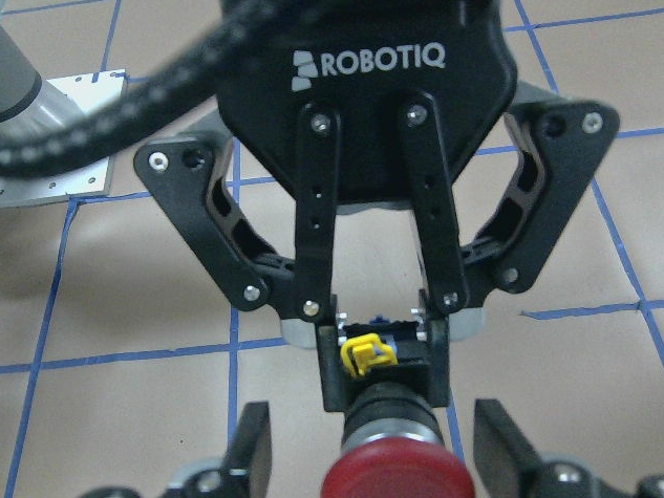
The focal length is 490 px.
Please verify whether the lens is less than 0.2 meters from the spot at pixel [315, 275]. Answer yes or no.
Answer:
Yes
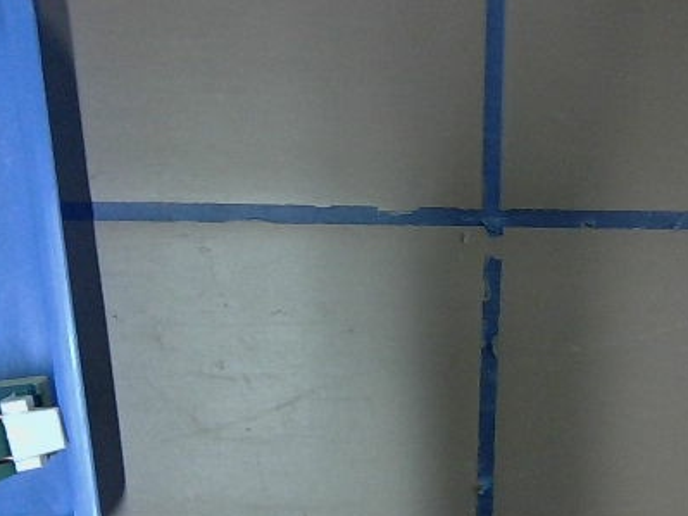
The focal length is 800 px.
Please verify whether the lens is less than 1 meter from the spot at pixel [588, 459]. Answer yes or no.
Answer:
Yes
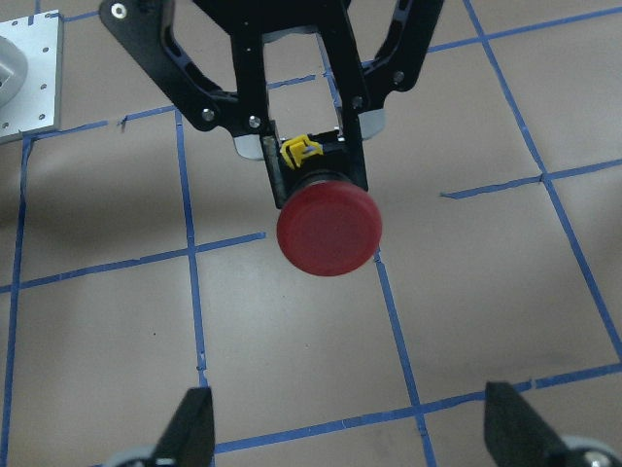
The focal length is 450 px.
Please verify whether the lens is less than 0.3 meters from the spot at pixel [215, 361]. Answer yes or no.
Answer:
No
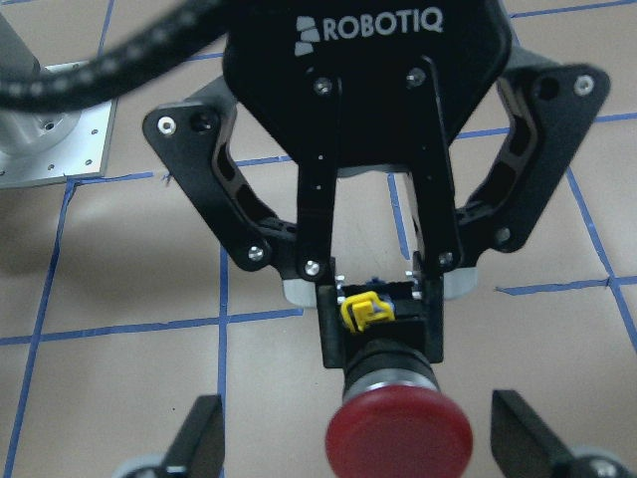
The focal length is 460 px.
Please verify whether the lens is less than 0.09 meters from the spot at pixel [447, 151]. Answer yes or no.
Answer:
No
